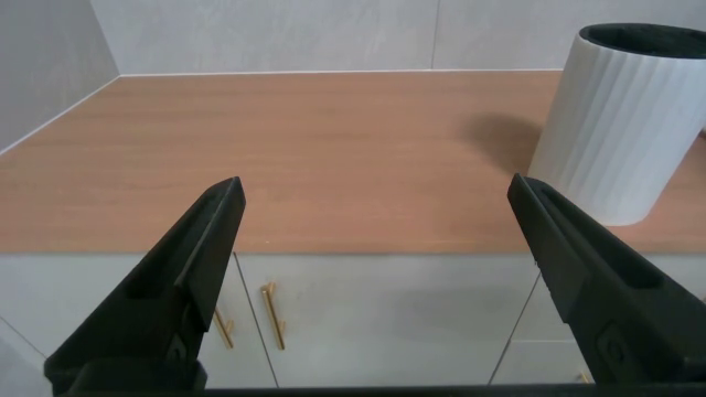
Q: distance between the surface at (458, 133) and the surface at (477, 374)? 451 mm
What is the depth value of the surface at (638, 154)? 368 mm
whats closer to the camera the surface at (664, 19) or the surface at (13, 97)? the surface at (13, 97)
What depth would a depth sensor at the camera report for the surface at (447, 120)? 667 mm
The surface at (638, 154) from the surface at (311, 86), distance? 635 mm
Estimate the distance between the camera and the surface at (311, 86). 819 mm
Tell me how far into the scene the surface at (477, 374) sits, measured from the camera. 671 mm
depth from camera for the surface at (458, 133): 623 mm
